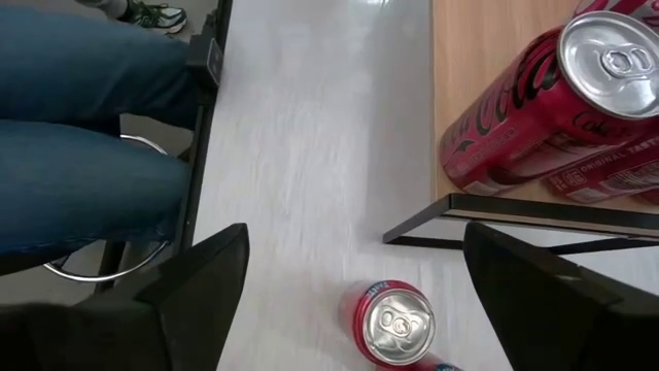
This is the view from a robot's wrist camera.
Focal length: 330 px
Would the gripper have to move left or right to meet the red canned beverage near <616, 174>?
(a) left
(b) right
b
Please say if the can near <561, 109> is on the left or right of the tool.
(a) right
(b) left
a
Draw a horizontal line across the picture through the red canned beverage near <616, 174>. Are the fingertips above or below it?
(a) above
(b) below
b
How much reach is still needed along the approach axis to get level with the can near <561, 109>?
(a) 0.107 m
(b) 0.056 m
b
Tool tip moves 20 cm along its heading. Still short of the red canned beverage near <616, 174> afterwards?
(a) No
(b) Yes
a
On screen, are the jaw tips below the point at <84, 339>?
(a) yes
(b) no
b
